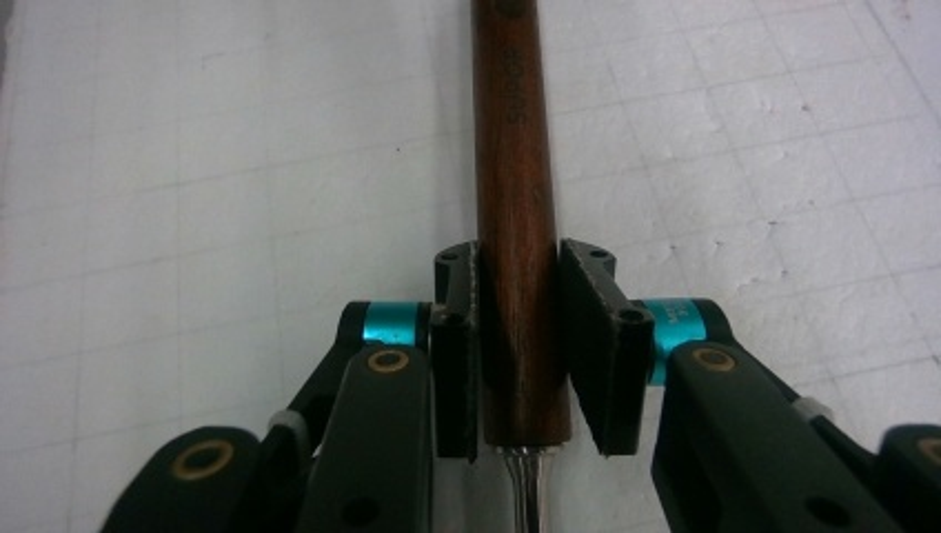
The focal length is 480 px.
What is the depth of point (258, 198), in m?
0.122
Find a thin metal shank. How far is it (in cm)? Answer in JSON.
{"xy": [527, 460], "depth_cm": 8.0}
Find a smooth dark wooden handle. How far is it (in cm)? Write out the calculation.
Location: (524, 369)
Opposite edges: (477, 224), (553, 221)
Span in the image = √((553 − 477)² + (224 − 221)²) = 76 px
Physical span ≈ 1.4 cm
Distance = focal length × physical span / span in the image = 480 × 1.4 / 76 = 8.8 cm
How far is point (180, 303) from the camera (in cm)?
11.4
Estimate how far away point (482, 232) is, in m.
0.094
